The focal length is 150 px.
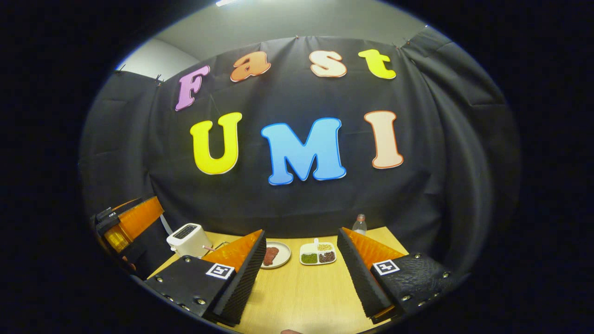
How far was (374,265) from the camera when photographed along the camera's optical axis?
0.065 metres

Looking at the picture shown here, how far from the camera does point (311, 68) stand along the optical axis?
549 mm

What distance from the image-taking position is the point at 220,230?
75.2cm

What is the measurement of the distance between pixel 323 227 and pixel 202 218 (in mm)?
711

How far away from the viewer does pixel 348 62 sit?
1.722 ft

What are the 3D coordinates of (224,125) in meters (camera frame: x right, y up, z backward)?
(-0.363, 0.257, -0.641)

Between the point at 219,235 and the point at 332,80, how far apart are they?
44.66 inches

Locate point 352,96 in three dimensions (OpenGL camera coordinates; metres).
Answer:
(0.248, 0.380, -0.563)

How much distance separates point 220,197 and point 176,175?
0.332 m

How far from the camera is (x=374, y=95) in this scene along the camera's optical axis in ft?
1.799

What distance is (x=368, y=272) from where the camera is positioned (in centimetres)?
6.1

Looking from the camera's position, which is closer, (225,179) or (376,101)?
(376,101)

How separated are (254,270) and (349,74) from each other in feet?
2.647

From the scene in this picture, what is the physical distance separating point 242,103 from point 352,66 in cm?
59.0

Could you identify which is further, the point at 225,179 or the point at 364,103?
the point at 225,179

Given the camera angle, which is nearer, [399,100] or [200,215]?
[399,100]

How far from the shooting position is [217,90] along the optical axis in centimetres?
61.0

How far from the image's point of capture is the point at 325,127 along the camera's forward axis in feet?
1.975

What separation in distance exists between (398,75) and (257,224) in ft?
3.949

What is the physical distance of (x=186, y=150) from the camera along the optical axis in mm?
679

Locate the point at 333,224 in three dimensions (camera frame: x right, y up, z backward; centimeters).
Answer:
(17.9, -30.9, -69.3)
